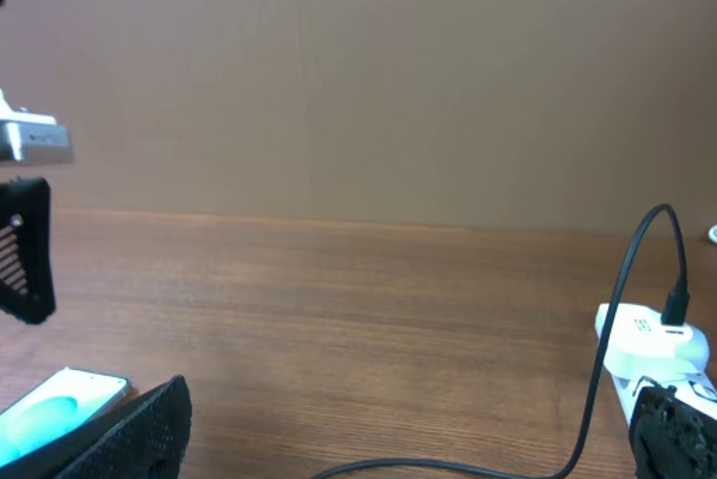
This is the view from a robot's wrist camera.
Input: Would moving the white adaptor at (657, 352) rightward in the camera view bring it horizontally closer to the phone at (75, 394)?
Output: no
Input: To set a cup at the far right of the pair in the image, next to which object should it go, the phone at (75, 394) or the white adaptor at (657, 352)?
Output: the white adaptor
